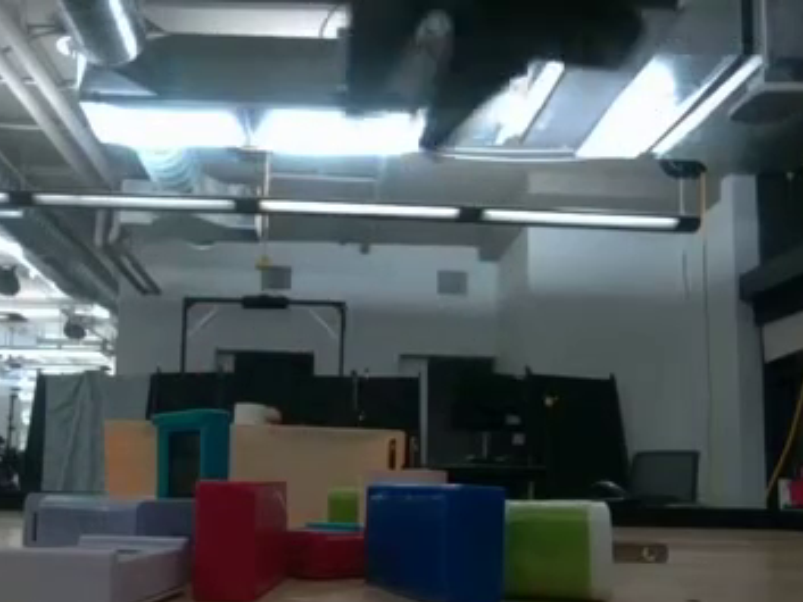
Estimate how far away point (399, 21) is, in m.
0.252
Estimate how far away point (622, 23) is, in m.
0.305
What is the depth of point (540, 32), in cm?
28.4
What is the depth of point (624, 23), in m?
0.306
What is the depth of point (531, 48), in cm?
28.8
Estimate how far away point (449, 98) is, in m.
0.301
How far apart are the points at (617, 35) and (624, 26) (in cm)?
0.5
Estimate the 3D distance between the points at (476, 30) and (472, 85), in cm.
2.6
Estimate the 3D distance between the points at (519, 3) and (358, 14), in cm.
7.2
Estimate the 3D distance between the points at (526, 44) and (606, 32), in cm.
4.2
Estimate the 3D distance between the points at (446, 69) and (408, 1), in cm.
6.2
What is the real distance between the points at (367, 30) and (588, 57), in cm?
12.8
